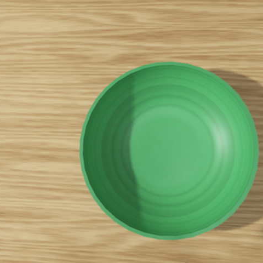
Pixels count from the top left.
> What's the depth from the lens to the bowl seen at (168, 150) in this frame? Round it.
25 cm
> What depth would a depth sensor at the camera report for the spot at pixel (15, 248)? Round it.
26 cm
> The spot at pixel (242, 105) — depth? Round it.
21 cm
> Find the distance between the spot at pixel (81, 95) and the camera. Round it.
27 cm
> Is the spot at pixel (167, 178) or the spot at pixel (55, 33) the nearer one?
The spot at pixel (167, 178)
